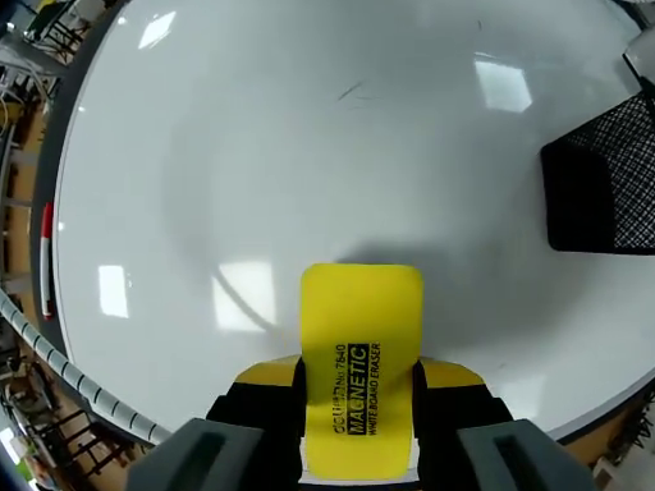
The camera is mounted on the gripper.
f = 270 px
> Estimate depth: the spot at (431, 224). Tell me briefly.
Depth: 0.139 metres.
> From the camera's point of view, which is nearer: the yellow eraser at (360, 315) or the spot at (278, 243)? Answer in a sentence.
The yellow eraser at (360, 315) is nearer the lens.
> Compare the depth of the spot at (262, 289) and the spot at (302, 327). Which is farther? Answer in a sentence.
My answer is the spot at (262, 289).
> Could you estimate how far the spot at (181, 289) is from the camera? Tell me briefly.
Close to 0.160 metres.
